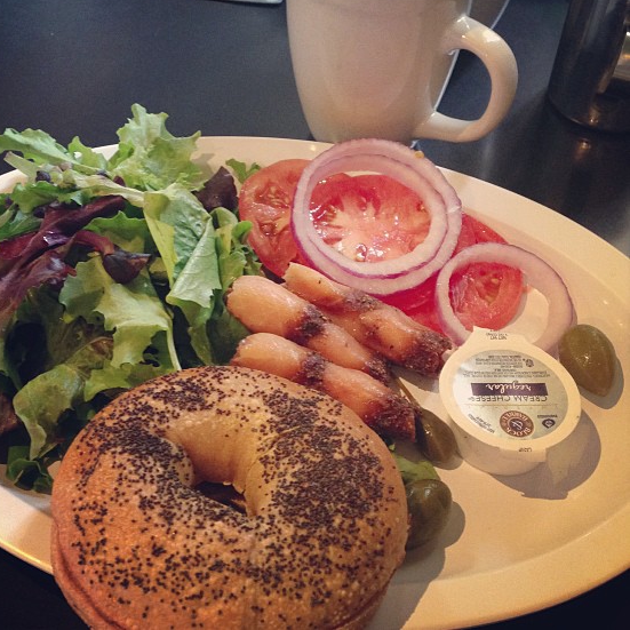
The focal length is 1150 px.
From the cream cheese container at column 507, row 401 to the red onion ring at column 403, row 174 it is 119 mm.
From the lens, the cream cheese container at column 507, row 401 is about 421 mm away.
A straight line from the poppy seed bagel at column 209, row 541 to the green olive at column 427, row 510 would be 77 mm long.
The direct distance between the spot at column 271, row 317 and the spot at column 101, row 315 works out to 65 mm.
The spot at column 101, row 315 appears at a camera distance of 429 mm.
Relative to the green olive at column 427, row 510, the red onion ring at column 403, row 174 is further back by 102 mm.
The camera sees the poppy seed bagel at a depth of 363 mm.
